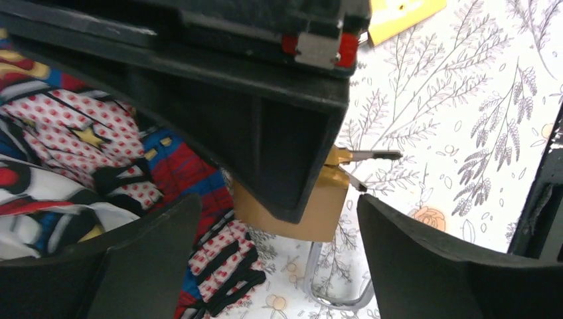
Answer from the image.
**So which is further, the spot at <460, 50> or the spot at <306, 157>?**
The spot at <460, 50>

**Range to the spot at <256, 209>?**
Approx. 145 millimeters

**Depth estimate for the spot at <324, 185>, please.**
Approx. 133 millimeters

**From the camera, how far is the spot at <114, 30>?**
Approx. 71 millimeters

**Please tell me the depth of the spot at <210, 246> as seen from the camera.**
Approx. 177 millimeters

